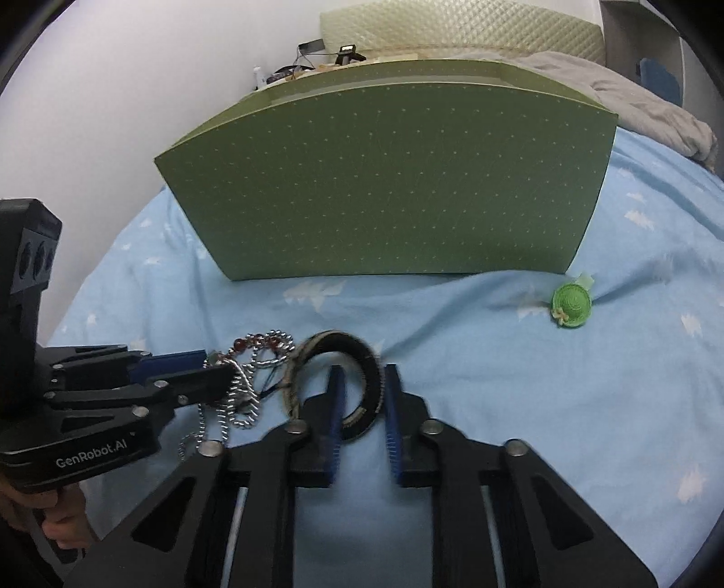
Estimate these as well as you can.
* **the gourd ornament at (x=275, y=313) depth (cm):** not in frame
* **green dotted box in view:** yes
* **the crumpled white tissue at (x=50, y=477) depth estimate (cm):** crumpled white tissue not visible
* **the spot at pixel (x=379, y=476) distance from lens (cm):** 9.0
